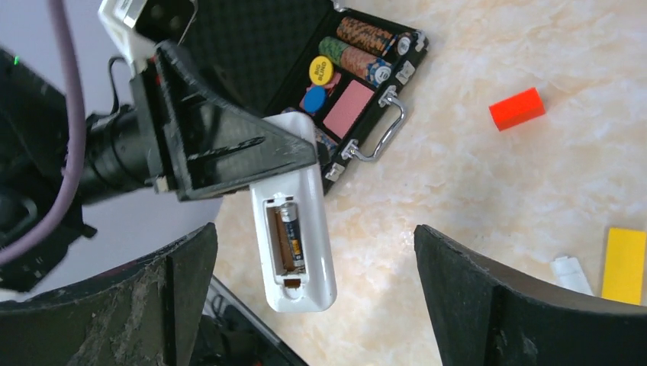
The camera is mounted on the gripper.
Query: Could you tell me the width of the red block located at 519,108? Round it.
Result: 3 cm
Query: Length of the straight line joining the yellow block located at 626,244 and the red block located at 519,108? Round it.
Result: 17 cm
Query: At what distance from the camera does the yellow block located at 626,244 appear? Round it.
Result: 29 cm
